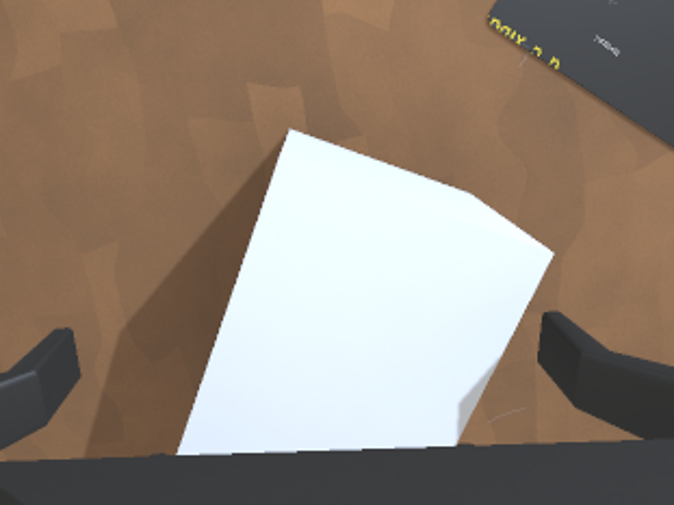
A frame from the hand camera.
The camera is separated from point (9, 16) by 13.5 cm.
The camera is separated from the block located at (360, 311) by 11.0 cm.
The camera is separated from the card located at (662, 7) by 14.5 cm.
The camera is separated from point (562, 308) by 17.6 cm.
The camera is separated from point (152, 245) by 16.1 cm.
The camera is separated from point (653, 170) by 16.2 cm.
